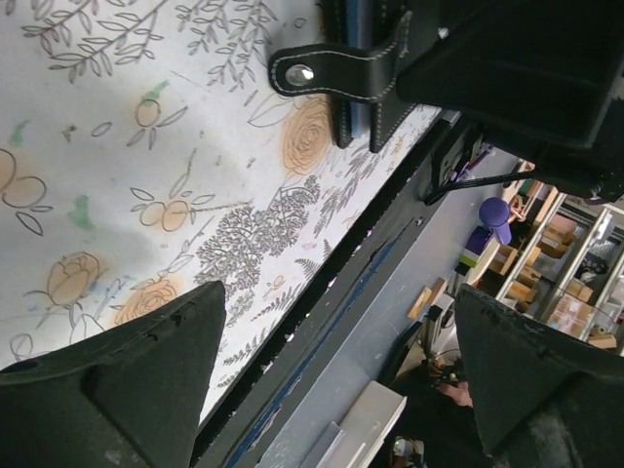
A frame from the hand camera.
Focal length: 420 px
From where this photo was taken, how far away is pixel (445, 319)? Give it in centimeters. Digits only. 91.9
What's the distance to pixel (178, 274) from the camera position? Give it in centimeters. Digits only. 17.8
Under 20 cm from the camera, pixel (572, 36)? Reply YES or NO. YES
How big is the depth gap between pixel (504, 214) and pixel (472, 170)? Give it in centimeters. Digits only. 15.9
Is pixel (527, 440) or pixel (589, 138) the nearer one? pixel (527, 440)
